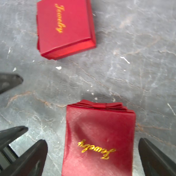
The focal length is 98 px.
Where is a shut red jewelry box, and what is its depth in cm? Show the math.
Position in the image: (99, 137)
Opposite edges: (65, 137), (133, 141)
Apparent size = sqrt((133 - 65)^2 + (141 - 137)^2) = 68 px
Physical size: about 8.0 cm
Depth = focal length * physical size / apparent size = 98 * 8.0 / 68 = 11.5 cm
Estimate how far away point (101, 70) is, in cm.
15.6
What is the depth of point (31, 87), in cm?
20.0
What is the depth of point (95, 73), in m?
0.16
